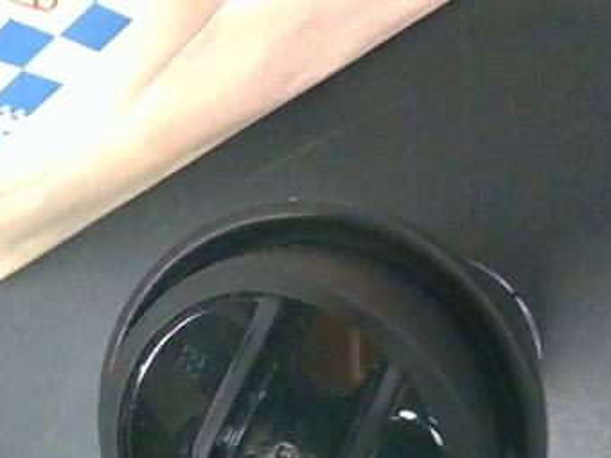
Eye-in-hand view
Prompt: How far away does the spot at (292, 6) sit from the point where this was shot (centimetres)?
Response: 19.7cm

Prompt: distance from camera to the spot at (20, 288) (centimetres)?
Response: 31.6cm

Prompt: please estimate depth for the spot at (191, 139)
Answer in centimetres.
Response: 24.3cm

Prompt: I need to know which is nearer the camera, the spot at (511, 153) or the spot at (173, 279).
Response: the spot at (173, 279)

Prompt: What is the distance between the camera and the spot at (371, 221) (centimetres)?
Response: 12.5cm

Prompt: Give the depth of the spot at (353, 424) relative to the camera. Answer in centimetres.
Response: 11.7cm

